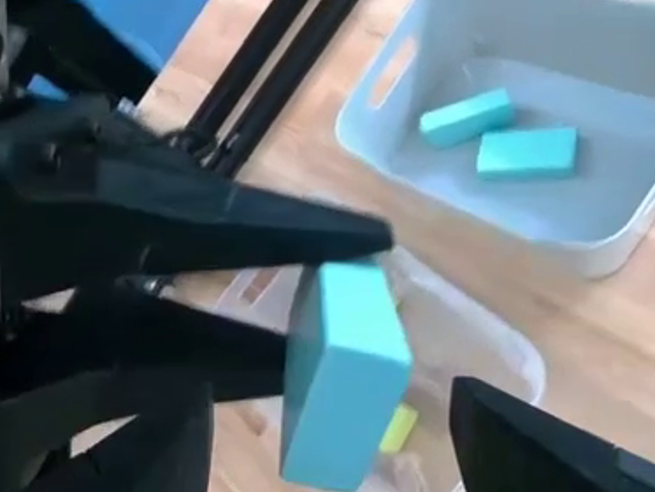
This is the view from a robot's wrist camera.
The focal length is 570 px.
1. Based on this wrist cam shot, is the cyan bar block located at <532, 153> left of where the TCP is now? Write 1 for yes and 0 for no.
0
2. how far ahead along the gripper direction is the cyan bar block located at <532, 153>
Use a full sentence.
In the gripper's forward direction, the gap from the tips to the cyan bar block located at <532, 153> measures 29.2 centimetres.
